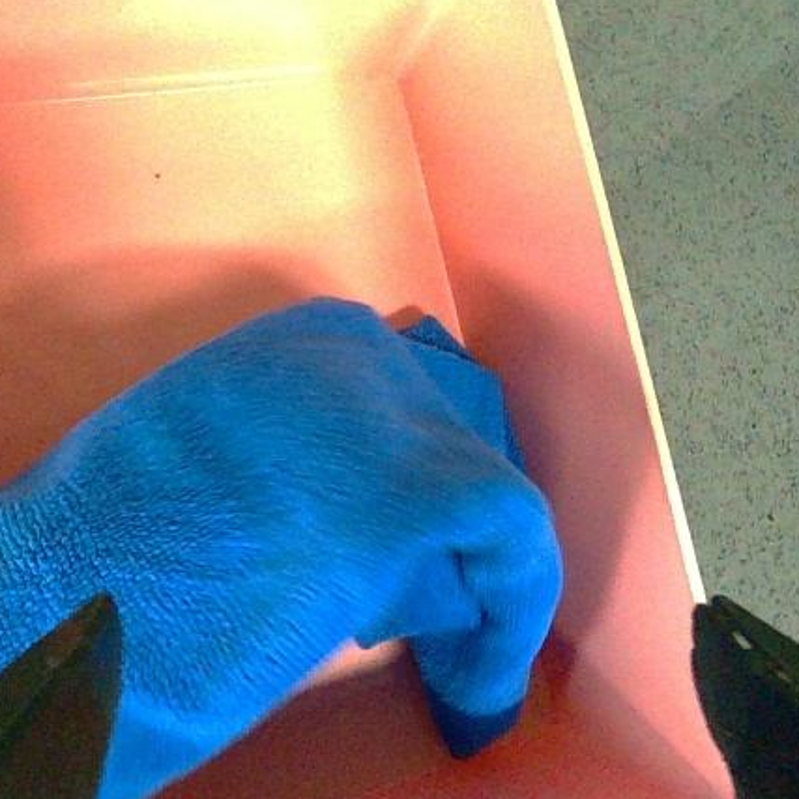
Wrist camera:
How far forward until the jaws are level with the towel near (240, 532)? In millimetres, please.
65 mm
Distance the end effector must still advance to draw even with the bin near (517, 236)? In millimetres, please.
197 mm
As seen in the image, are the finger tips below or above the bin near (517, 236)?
Below
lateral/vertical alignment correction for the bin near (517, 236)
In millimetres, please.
Right: 59 mm, then up: 1 mm
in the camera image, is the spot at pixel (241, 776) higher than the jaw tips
No
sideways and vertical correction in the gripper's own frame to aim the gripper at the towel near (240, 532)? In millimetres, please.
Left: 29 mm, then down: 34 mm
